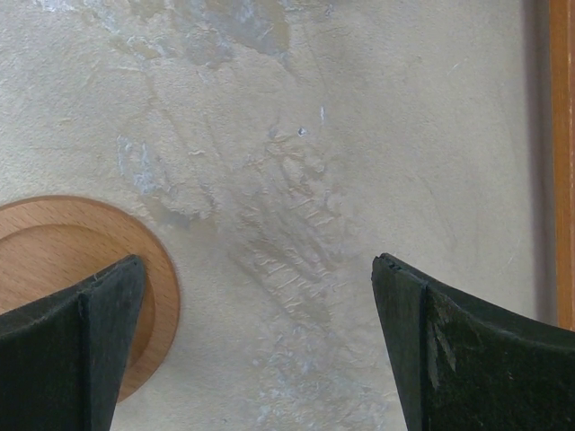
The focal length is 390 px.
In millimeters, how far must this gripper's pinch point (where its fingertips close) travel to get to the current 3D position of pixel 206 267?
31

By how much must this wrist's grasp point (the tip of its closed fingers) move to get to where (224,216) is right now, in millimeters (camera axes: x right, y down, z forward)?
(-16, -17, 19)

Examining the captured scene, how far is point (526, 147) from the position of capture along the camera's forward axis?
23.0cm

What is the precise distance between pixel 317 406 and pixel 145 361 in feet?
0.311

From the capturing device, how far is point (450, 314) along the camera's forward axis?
9.1cm

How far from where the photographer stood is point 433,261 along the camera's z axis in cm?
21.6

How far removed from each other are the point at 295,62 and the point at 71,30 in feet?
0.289

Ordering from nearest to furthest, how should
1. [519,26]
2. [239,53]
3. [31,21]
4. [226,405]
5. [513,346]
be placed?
1. [513,346]
2. [31,21]
3. [239,53]
4. [226,405]
5. [519,26]

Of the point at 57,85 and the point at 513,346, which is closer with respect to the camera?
the point at 513,346

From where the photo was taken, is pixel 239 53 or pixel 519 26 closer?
pixel 239 53

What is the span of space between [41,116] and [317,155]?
0.369 ft

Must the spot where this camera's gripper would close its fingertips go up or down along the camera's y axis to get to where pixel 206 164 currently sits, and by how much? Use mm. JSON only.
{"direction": "up", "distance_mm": 39}

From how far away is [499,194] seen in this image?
0.746 ft

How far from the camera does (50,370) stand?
80 mm

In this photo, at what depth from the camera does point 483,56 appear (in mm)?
209

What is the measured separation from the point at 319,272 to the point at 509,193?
0.125 meters

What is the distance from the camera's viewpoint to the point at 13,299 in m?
0.135

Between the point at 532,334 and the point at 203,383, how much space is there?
141 millimetres

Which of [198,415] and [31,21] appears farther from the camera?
[198,415]

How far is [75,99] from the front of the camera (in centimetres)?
14.0

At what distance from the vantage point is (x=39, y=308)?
88 mm

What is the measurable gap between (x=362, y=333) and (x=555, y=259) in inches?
4.81

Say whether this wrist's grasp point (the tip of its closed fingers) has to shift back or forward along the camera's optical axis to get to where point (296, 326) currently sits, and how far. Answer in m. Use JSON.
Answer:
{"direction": "forward", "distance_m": 0.040}

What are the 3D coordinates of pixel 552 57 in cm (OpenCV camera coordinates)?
(13.3, -7.9, 20.5)

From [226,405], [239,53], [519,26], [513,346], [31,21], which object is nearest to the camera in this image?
[513,346]

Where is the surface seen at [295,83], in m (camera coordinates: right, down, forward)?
(0.003, -0.057, 0.172)

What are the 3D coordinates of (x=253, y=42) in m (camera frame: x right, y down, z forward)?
(-0.014, -0.072, 0.162)
